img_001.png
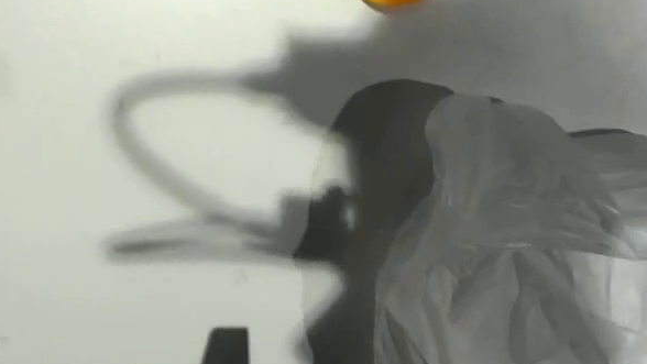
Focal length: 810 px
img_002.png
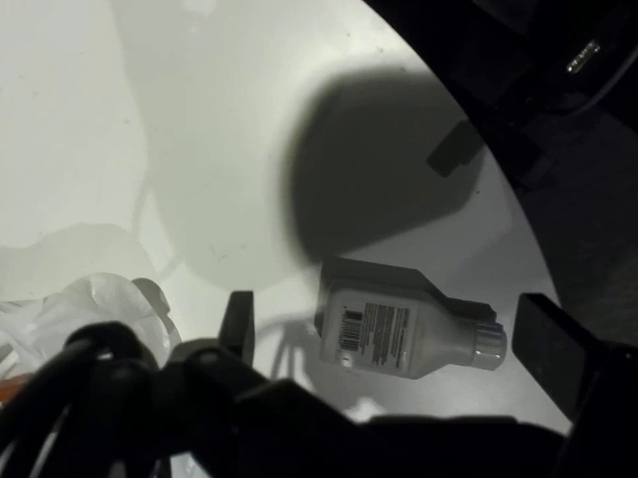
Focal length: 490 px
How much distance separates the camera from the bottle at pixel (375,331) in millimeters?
307 millimeters
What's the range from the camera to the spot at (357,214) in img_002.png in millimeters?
348 millimeters
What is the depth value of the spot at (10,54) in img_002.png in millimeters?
372 millimeters
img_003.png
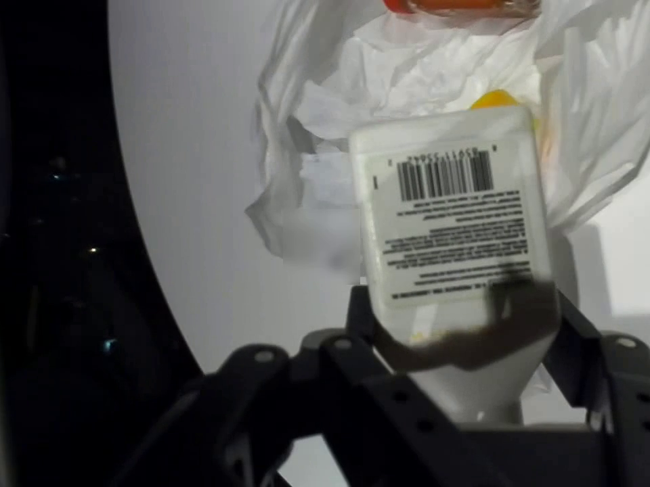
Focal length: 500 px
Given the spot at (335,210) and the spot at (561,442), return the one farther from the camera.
the spot at (335,210)
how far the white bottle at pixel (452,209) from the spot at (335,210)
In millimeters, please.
284 millimeters
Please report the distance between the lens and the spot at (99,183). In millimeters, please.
1811 millimeters
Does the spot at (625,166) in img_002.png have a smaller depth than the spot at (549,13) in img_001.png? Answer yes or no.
no
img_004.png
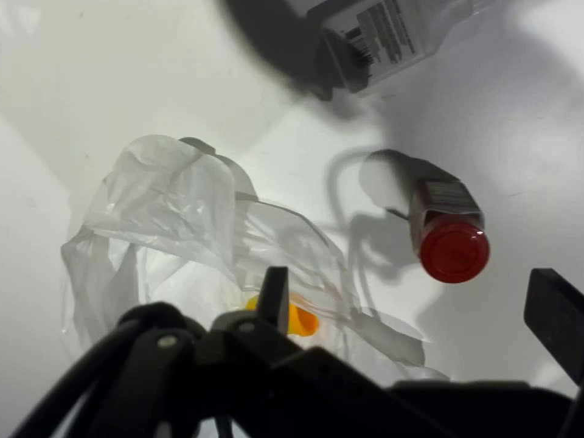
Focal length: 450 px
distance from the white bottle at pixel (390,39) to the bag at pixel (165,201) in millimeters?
198 millimeters
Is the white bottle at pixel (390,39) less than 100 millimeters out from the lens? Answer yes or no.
no
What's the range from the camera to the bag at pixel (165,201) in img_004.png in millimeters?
344 millimeters
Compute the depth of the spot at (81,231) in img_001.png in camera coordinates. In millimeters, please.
504 millimeters
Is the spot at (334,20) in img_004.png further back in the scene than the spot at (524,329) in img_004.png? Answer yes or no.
no
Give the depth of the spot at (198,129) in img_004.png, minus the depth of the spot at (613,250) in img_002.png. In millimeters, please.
-575 millimeters
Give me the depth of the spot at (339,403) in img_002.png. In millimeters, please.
369 millimeters
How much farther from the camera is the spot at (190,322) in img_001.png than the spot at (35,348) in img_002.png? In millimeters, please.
221 millimeters
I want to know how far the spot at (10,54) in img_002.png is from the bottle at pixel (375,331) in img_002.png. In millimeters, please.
350 millimeters
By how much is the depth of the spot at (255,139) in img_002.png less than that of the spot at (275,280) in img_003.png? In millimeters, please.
212 millimeters
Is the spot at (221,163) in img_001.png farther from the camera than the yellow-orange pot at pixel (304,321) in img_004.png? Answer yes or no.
yes
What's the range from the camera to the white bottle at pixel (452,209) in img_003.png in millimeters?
142 millimeters
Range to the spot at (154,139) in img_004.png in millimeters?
349 millimeters
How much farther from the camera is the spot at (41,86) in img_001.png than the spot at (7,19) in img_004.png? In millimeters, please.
88 millimeters
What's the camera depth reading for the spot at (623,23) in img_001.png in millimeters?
481 millimeters
